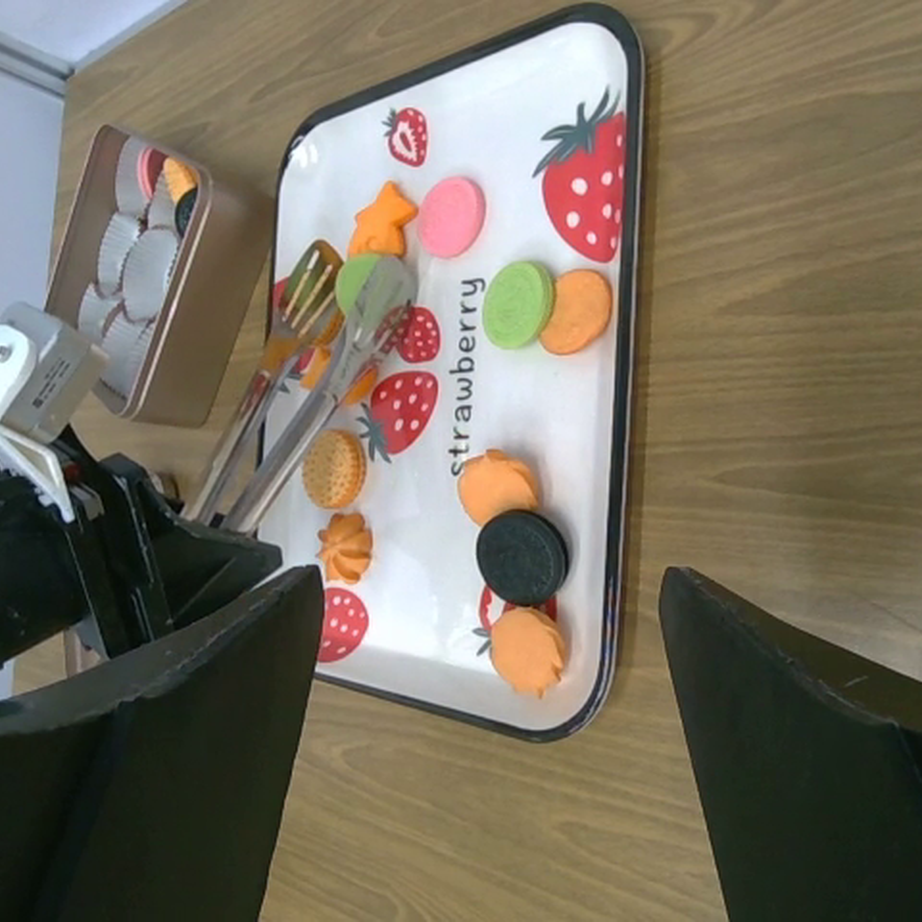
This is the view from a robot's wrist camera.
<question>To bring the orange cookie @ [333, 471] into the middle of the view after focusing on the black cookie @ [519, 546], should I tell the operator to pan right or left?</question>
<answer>left</answer>
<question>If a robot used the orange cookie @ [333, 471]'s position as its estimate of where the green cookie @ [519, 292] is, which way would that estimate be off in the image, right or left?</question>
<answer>left</answer>
